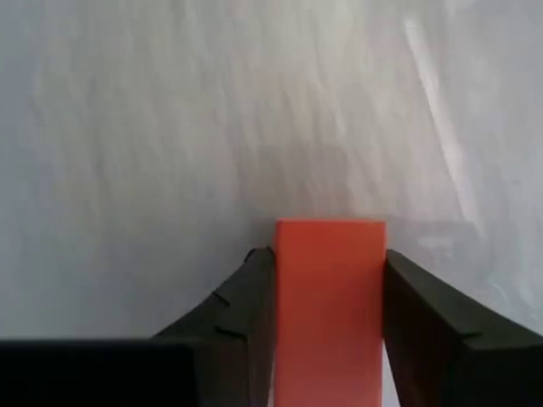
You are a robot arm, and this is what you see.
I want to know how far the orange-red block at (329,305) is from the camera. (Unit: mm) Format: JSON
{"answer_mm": 89}
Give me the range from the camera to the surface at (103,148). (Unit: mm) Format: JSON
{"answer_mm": 115}
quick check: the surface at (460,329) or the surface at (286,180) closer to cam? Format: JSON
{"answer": "surface at (460,329)"}
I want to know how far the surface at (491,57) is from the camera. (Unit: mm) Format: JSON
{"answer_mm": 105}
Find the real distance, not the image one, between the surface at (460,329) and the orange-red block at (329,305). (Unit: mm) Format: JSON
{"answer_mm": 35}
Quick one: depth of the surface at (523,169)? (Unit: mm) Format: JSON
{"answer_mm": 105}
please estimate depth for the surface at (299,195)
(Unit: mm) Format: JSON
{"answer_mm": 110}
